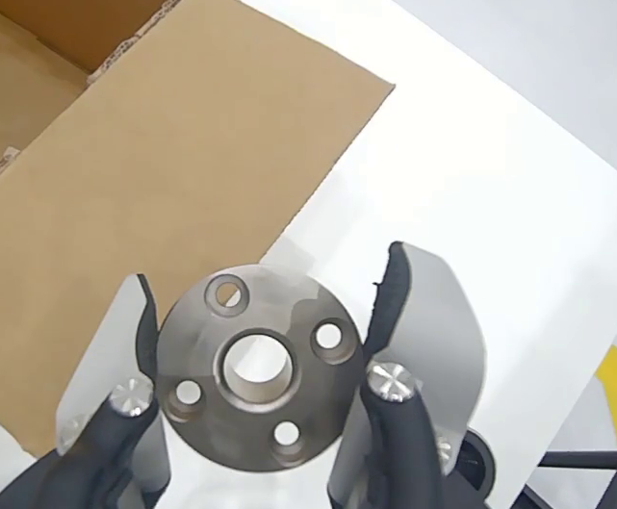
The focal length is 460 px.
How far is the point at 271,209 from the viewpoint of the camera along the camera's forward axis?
7.92 inches

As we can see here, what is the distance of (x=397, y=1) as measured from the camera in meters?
1.45

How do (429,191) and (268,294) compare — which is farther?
(429,191)

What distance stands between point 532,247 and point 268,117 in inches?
12.07

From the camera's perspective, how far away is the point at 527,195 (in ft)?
1.47

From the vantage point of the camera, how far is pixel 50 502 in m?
0.06

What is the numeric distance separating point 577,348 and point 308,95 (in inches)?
12.81

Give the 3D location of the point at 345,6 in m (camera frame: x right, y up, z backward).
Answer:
(0.033, 0.253, -0.487)

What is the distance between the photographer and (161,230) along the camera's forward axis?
193mm

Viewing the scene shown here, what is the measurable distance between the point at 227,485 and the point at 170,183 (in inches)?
8.90

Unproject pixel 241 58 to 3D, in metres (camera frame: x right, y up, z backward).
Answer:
(-0.036, 0.098, -0.231)

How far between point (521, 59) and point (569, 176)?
118.5 centimetres

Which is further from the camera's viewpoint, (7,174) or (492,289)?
(492,289)

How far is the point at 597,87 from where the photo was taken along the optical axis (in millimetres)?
1489

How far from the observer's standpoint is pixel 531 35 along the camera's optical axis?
151.4cm

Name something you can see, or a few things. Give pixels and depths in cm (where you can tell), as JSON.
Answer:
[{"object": "white table", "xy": [510, 193], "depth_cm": 44.5}, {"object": "round steel flange", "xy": [261, 367]}]

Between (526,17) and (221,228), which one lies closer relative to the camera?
(221,228)

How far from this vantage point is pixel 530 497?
90.7cm
